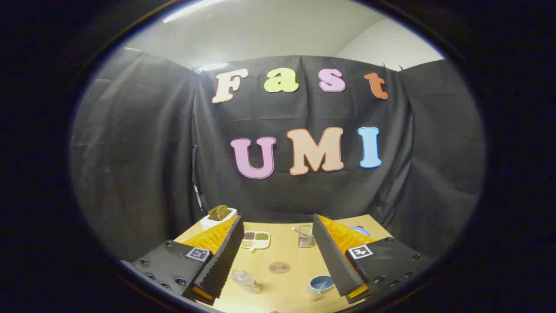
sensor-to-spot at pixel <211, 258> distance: 2.4 inches.
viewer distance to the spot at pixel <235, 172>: 35.6 inches.
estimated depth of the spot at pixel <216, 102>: 33.9 inches.
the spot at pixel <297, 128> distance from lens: 33.0 inches.
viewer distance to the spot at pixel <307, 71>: 31.8 inches.
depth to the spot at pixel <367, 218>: 28.2 inches.
